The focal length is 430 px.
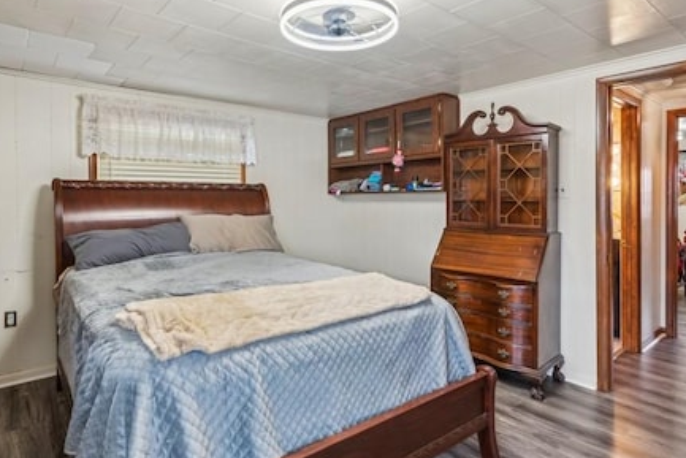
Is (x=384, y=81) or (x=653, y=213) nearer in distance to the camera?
(x=384, y=81)

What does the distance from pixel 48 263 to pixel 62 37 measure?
1715 mm

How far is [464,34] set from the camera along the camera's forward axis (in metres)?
2.37

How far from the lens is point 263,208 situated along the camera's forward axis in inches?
162

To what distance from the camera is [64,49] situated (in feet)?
8.15

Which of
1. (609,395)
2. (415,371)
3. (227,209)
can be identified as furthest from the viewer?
(227,209)

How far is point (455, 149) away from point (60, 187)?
3085 mm

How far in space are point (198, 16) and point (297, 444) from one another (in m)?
1.98

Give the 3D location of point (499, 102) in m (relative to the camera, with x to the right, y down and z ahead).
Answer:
(1.31, -1.08, 3.61)

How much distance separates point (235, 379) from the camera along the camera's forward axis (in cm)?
146

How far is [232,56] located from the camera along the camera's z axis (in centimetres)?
266

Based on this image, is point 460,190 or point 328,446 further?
point 460,190

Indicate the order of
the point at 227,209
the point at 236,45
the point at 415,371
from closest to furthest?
1. the point at 415,371
2. the point at 236,45
3. the point at 227,209

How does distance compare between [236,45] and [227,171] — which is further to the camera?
[227,171]

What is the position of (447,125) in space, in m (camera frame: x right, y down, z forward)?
(0.93, -0.94, 3.84)

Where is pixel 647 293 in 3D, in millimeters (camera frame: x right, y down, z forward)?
(2681, 549, 4038)

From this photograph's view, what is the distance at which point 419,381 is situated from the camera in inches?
79.0

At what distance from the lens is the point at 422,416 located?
1.92 meters

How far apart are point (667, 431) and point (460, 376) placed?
4.62 ft

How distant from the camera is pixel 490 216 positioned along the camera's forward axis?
337 centimetres

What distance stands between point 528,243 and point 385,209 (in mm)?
1672

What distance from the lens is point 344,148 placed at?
4.76 metres

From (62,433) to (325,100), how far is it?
10.3ft
